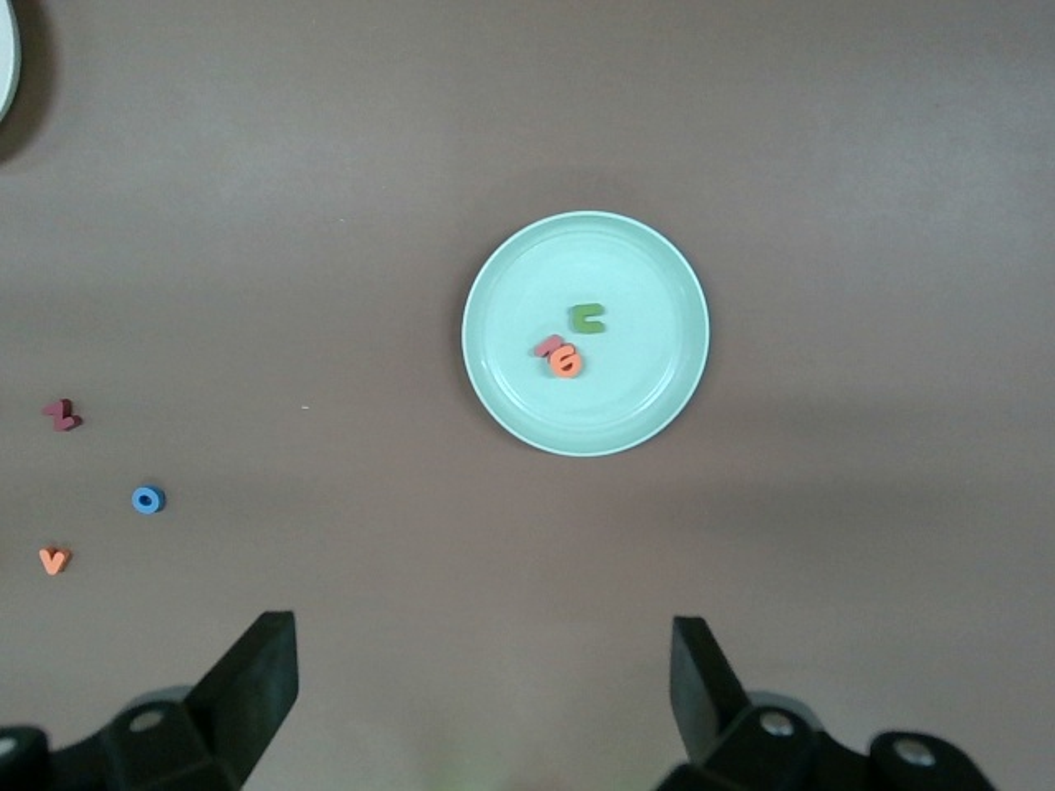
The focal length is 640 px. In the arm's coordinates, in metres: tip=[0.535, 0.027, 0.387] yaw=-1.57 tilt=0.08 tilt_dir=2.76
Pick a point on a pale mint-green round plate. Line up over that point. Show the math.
Pale mint-green round plate: pixel (572, 259)
Spot straight below the gripper: (528, 381)
Offset right in the picture ≈ 0.037 m
Offset up in the picture ≈ 0.101 m
Picture right, in the arm's axes = (cos(yaw), sin(yaw)) = (cos(-1.57), sin(-1.57)) = (0.001, -1.000)
Picture up, in the arm's axes = (-sin(yaw), cos(yaw)) = (1.000, 0.001)
Move = offset right × picture right + offset up × picture up = 0.037 × (0.001, -1.000) + 0.101 × (1.000, 0.001) = (0.101, -0.037) m
Target = tip + move = (0.535, 0.027) + (0.101, -0.037) = (0.636, -0.010) m
Distance to move = √(0.101² + (-0.037)²) = 0.108 m
Lined up before the move (within 0.02 m)? 0.108 ≥ 0.02, so no
